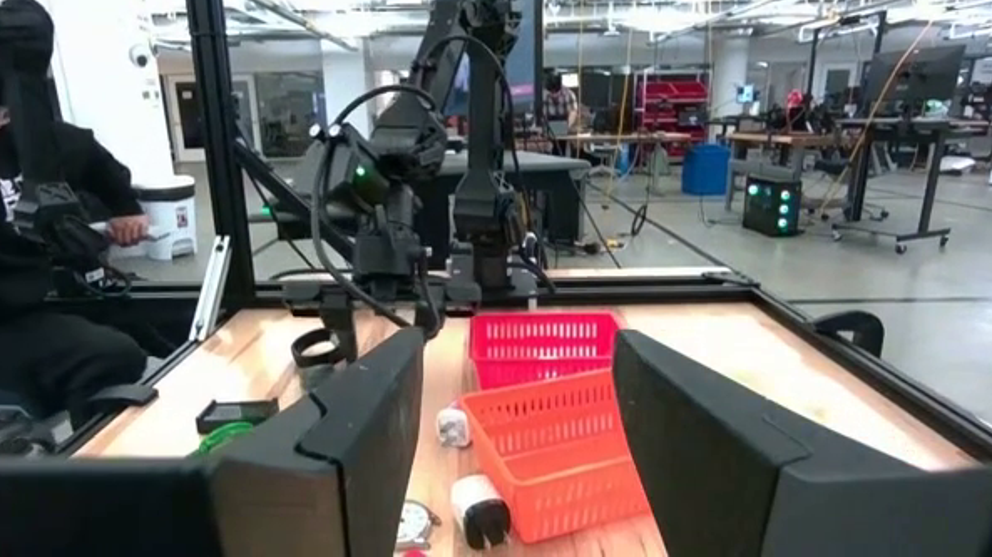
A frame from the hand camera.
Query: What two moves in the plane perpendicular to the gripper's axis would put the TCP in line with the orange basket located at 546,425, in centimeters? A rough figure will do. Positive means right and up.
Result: (5, -23)
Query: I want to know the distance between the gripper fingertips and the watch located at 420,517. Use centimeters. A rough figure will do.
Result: 30
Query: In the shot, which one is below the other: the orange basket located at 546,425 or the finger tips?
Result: the orange basket located at 546,425
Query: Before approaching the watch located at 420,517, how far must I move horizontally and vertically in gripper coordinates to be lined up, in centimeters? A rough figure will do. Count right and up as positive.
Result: (-4, -24)
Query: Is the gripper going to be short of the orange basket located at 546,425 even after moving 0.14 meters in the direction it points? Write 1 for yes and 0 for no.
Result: 1
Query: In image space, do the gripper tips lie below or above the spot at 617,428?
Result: above
